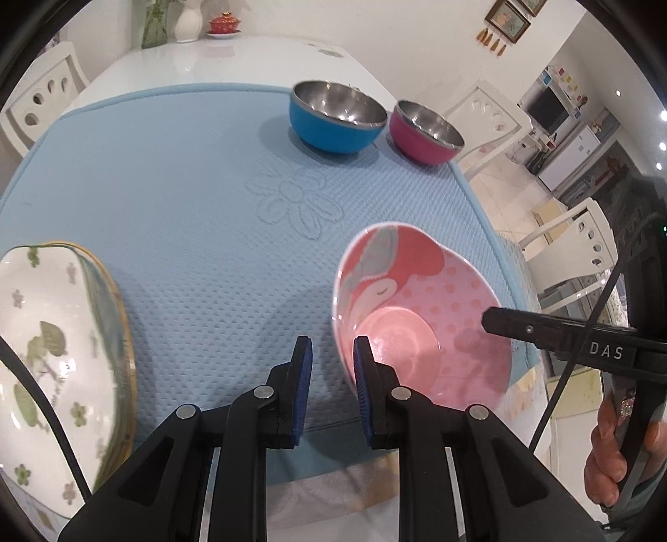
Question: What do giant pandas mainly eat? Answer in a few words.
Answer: Mostly bamboo

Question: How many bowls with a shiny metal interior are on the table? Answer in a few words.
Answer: Two bowls

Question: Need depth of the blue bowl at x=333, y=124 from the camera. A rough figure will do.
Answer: about 218 millimetres

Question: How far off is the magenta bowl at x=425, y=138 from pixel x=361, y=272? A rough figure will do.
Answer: about 233 millimetres

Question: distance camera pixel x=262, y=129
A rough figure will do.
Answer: about 256 millimetres

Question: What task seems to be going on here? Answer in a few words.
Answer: Picking up or placing tableware

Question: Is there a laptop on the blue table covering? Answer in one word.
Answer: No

